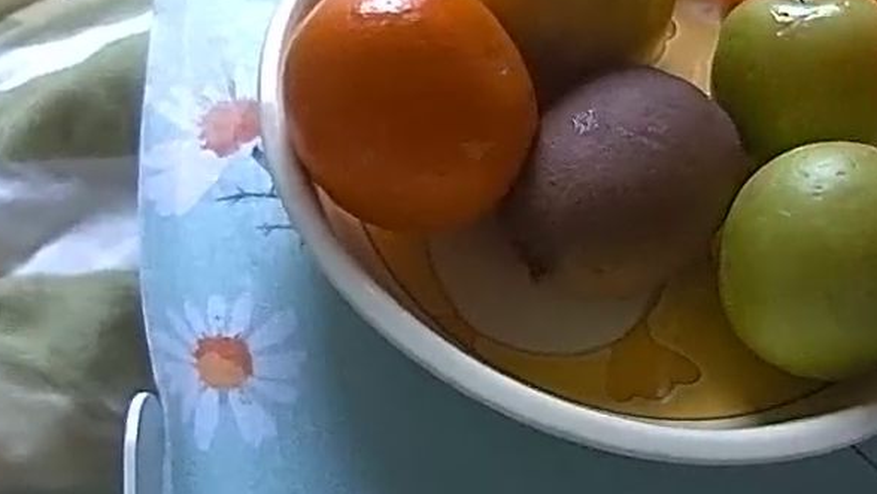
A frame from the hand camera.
Input: Looking at this photo, which side of the green apple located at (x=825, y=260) holds the kiwi, left or right?
[A] left
[B] right
Output: A
Input: If you stood opposite the camera facing the lens, which side is the green apple on, left or right?
[A] right
[B] left
Output: B
Input: Pushing the kiwi rightward: does that bring it nearer the image centre?
[A] no
[B] yes
Output: A
